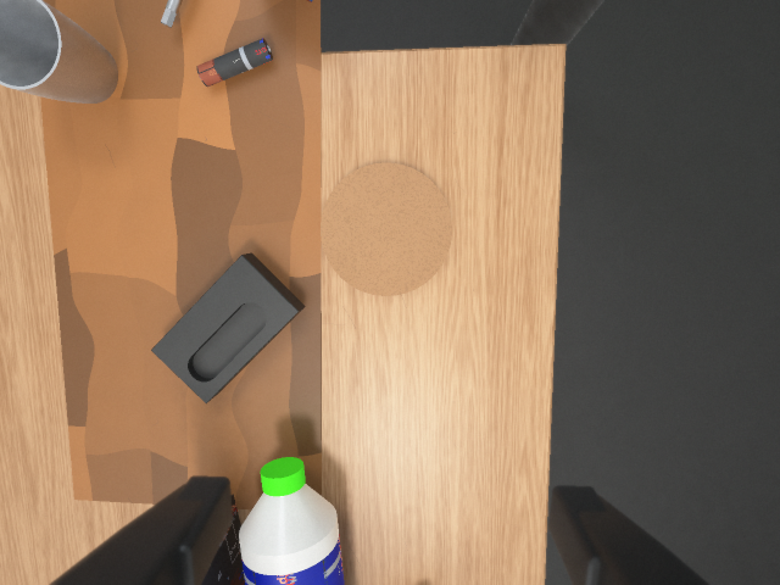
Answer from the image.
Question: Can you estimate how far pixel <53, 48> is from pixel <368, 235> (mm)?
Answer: about 251 millimeters

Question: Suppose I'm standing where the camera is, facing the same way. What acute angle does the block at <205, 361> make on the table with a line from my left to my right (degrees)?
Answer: about 45 deg

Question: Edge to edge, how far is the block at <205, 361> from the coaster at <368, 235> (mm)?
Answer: about 35 millimeters

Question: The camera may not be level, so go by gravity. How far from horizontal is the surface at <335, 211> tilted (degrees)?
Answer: about 0 deg

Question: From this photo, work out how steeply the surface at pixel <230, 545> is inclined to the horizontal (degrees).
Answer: about 90 deg

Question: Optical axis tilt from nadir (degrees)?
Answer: about 9 deg

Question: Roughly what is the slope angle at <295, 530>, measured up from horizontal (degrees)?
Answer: about 46 deg

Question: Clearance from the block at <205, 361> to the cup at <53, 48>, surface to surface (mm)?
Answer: about 144 millimeters

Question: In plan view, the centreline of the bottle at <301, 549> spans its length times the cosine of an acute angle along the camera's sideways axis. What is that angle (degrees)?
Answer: about 85 deg

